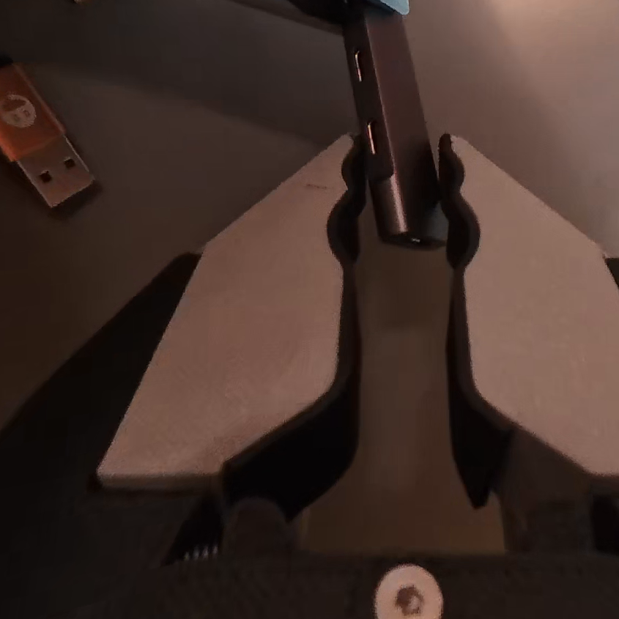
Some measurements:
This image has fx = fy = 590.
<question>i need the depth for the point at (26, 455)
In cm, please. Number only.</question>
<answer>7.6</answer>
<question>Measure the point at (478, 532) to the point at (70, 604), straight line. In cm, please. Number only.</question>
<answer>15.7</answer>
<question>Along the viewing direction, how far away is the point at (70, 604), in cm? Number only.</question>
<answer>6.3</answer>
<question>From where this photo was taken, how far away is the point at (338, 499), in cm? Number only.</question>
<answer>17.3</answer>
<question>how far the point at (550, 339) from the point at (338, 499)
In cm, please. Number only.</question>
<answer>10.7</answer>
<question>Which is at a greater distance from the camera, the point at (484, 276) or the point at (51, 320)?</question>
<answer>point at (51, 320)</answer>
